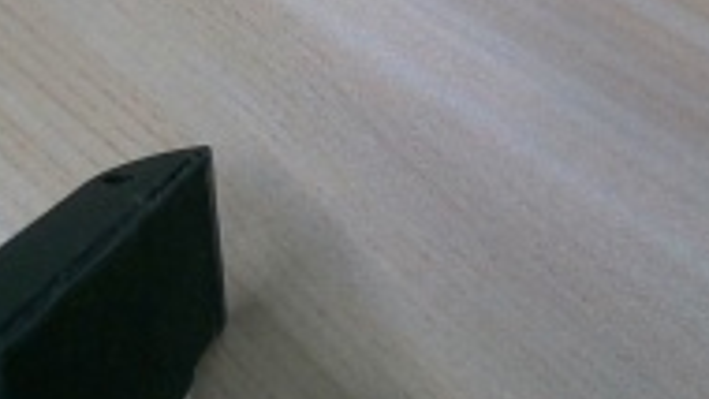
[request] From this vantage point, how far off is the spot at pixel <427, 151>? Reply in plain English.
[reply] In this image, the depth of the spot at pixel <427, 151> is roughly 0.107 m.
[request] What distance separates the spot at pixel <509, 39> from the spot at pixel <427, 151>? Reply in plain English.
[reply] Between the spot at pixel <509, 39> and the spot at pixel <427, 151>, the distance is 0.021 m.
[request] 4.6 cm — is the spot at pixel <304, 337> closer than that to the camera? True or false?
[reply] False
